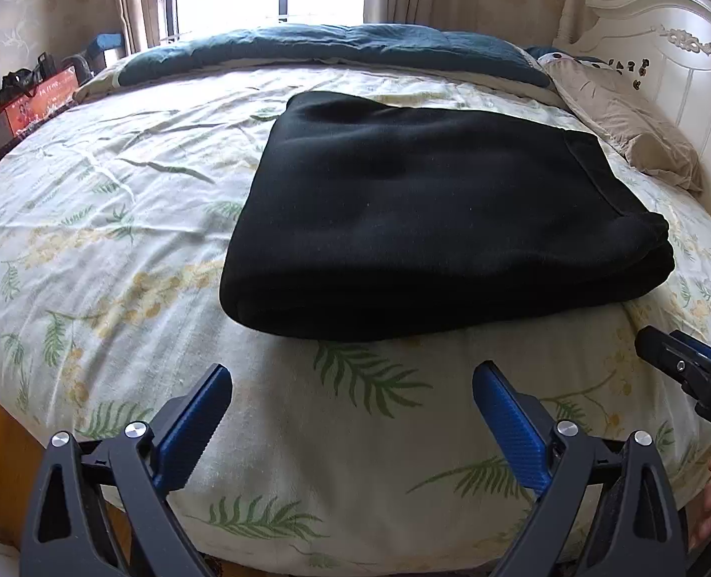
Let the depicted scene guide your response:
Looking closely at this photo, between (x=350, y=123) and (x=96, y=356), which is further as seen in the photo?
(x=350, y=123)

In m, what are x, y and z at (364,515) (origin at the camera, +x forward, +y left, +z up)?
(0.096, -0.004, -0.088)

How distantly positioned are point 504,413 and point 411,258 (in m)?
0.062

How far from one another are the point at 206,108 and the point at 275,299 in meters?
0.393

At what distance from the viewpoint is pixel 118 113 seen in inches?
15.78

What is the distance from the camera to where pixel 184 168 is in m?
0.223

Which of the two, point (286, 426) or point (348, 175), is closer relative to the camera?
point (286, 426)

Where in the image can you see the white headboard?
[678, 57]

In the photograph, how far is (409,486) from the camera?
0.335ft

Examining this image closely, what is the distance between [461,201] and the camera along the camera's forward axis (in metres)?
0.135

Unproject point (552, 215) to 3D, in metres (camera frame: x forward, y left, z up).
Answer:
(0.136, -0.105, 0.038)

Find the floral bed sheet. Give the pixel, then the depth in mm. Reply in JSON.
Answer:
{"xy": [103, 236], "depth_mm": 168}

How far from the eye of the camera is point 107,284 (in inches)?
5.67

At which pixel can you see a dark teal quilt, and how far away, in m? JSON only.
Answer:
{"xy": [333, 52], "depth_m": 0.567}

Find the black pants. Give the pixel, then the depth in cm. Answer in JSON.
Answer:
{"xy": [418, 211], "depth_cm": 12.6}

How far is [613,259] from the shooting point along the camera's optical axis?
0.369 feet

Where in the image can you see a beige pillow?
(623, 122)

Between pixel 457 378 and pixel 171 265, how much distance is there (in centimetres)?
16.5

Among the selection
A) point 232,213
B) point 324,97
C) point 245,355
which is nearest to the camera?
point 245,355

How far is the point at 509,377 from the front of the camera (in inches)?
5.11

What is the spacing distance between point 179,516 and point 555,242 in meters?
0.204

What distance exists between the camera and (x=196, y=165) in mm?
227
